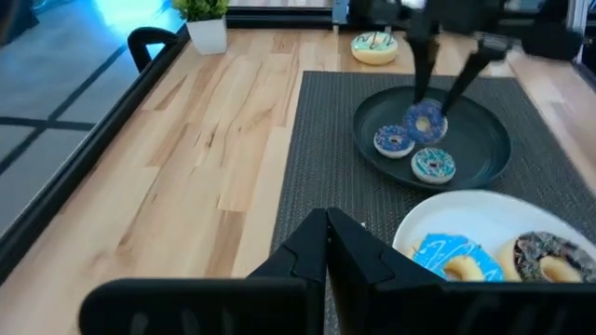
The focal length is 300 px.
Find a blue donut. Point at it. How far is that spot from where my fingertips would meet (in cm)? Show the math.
Where the fingertips would meet: at (328, 223), depth ≈ 11.0 cm
Blue donut: at (425, 121), depth ≈ 33.4 cm
Forward = object depth − fingertip depth = 33.4 − 11.0 = 22.4 cm
Right of the fingertips ≈ 12.9 cm
Down from the fingertips ≈ -7.4 cm
Distance = √(forward² + right² + down²) = √(22.4² + 12.9² + (-7.4)²) = 26.9 cm
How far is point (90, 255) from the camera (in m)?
0.313
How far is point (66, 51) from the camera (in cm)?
248.7
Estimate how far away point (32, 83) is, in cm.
216.4
